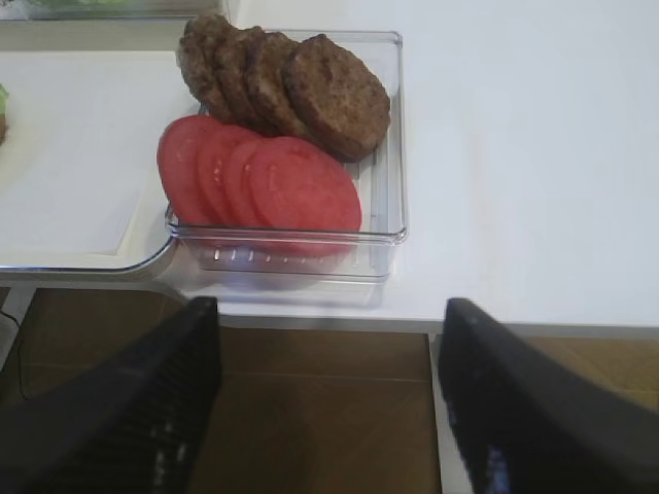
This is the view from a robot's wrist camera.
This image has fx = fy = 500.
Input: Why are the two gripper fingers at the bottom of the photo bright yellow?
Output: They are black, not yellow.
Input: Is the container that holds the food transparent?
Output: Yes, it is transparent.
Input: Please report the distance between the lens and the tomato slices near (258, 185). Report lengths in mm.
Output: 287 mm
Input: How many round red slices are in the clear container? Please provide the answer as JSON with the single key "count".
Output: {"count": 4}
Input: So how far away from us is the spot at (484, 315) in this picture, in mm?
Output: 106 mm
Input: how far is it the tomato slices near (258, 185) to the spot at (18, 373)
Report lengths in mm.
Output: 1178 mm
